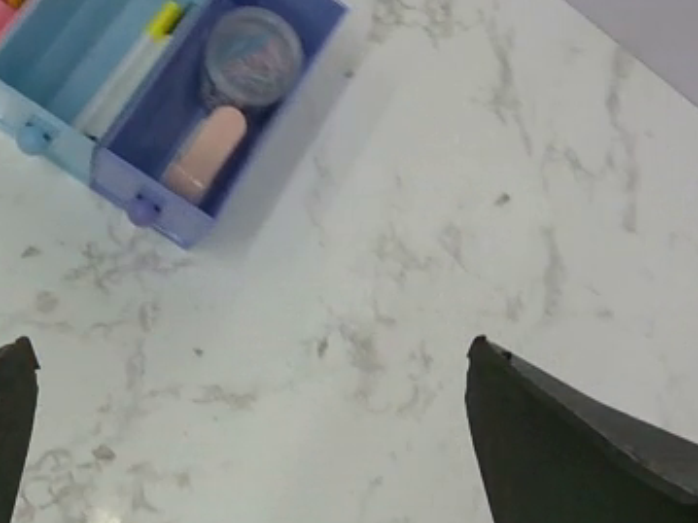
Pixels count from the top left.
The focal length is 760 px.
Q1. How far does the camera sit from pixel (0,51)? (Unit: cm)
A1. about 38.7 cm

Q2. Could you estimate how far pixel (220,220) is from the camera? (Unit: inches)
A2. about 19.1 in

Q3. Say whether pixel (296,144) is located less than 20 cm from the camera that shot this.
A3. no

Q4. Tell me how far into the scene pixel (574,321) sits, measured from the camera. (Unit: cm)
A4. about 56.3 cm

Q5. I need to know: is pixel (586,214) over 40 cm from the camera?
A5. yes

